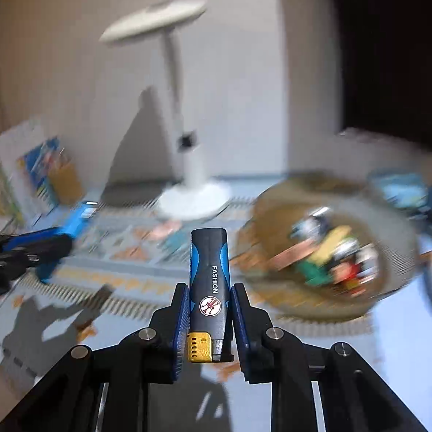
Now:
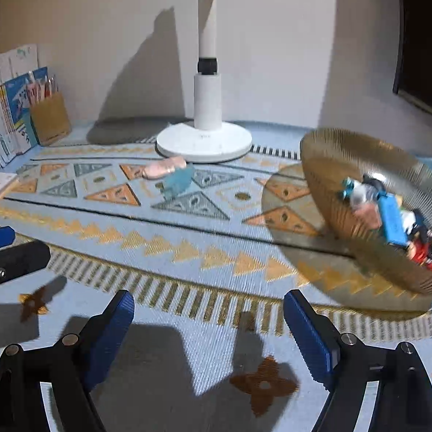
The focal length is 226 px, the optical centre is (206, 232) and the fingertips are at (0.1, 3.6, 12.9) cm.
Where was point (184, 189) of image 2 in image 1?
[181, 245]
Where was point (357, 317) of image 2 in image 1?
[296, 322]
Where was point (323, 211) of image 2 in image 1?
[269, 252]
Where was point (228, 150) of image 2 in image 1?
[210, 209]
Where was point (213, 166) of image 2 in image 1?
[201, 223]
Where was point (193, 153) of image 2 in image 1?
[186, 213]
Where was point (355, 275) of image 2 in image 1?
[295, 293]
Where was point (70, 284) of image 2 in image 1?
[110, 316]
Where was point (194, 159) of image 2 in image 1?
[187, 218]
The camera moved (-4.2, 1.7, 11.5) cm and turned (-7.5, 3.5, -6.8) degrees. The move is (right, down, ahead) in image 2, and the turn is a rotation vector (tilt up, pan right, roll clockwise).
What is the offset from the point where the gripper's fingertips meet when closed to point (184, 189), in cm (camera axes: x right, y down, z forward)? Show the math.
Same point in image 1: (181, 245)
Lens distortion: small
With the camera's turn undone = (181, 245) rotated by (7.5, -3.5, 6.8) degrees = (167, 212)
Parallax in y = 212 - 189 = 23 px
Pixels from centre = 212 - 232 = -20 px
Depth = (focal length × move down - pixels from centre × move ahead) / parallax = (226 × 1.7 - (-20) × 11.5) / 23 = (384.2 - (-230)) / 23 = 614.2 / 23 = 26.7 cm
Right of the camera = (x - centre x) × depth / focal length = (184 - 206) × 26.7 / 226 = -2.6 cm
Down from the camera = (y - centre y) × depth / focal length = (189 - 232) × 26.7 / 226 = -5.1 cm
From the fingertips = (right, down, depth) - fingertips = (-2.6, -5.1, 26.7) - (0.1, 3.6, 12.9) = (-2.7, -8.7, 13.8) cm
Would closing now pinch that exact spot? no
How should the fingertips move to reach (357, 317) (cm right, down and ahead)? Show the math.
Same point in image 1: (296, 322)
Lens distortion: too large to triangulate
Depth ≈ 14.5 cm
Right of the camera ≈ 12.3 cm
Down from the camera ≈ 6.9 cm
From the fingertips = (right, down, depth) - fingertips = (12.3, 6.9, 14.5) - (0.1, 3.6, 12.9) = (12.2, 3.3, 1.6) cm
Would closing now pinch that exact spot? no
